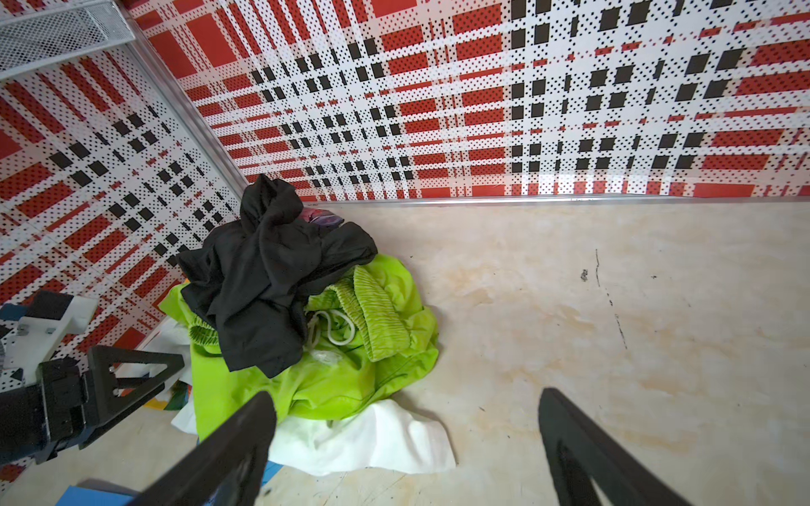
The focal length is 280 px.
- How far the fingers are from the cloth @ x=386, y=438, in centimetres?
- Around 26.6 cm
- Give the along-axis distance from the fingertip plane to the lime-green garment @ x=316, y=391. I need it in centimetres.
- Around 13.9 cm
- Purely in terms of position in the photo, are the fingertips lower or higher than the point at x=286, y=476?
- Higher
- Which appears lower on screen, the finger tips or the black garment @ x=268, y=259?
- The finger tips
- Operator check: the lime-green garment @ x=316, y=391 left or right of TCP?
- Left
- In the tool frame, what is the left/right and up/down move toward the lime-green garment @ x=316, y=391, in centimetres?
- Left 9.3 cm, then down 17.0 cm
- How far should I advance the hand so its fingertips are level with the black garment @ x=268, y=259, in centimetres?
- Around 19.9 cm
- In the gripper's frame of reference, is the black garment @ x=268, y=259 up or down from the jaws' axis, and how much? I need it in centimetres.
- Down 5.6 cm
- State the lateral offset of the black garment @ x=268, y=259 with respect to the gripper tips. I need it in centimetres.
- Left 14.3 cm
